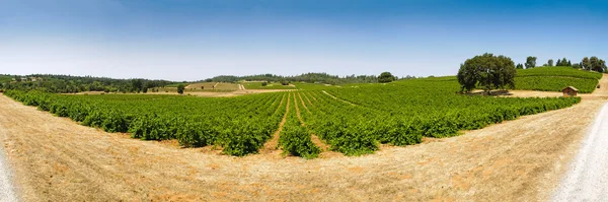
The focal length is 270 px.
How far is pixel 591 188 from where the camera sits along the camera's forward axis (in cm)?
785

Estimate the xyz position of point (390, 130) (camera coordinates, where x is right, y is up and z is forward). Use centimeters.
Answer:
(546, -185, 1717)

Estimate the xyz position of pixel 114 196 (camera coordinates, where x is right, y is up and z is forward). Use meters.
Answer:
(-5.80, -2.91, 8.31)

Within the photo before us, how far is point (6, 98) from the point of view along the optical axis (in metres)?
52.4

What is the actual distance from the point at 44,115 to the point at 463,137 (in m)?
41.1

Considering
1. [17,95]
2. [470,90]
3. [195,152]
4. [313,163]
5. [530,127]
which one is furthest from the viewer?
[470,90]

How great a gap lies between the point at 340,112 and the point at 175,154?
25419 millimetres

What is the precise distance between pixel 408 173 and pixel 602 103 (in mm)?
45464

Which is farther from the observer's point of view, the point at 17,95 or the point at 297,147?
the point at 17,95

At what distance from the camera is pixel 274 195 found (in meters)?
9.20

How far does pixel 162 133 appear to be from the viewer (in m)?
18.7

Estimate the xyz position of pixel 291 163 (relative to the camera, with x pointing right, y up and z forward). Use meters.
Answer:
(-0.61, -3.01, 13.08)

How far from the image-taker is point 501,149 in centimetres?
1250

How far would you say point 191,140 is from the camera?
16.8m

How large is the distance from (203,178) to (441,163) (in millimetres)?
9795

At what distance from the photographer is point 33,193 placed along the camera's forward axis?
25.4 feet

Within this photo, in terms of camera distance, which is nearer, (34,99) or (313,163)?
(313,163)

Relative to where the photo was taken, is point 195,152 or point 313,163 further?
point 195,152

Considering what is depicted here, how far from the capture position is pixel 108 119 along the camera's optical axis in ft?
71.2

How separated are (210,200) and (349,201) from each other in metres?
4.43

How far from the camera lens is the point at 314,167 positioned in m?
12.2

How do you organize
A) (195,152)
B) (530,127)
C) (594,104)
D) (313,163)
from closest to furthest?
(313,163) < (195,152) < (530,127) < (594,104)

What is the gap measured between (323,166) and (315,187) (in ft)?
8.38
